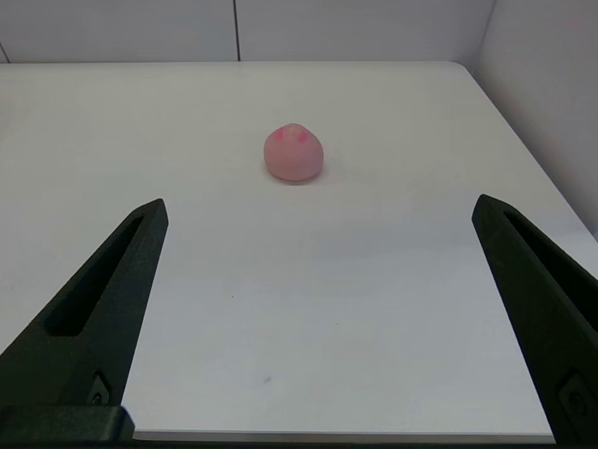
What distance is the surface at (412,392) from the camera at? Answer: The camera is 277mm from the surface at (412,392).
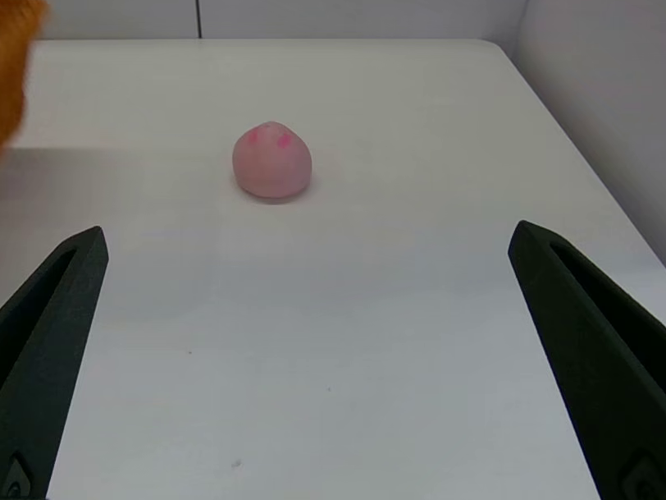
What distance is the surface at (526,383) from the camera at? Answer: The camera is 332mm from the surface at (526,383).
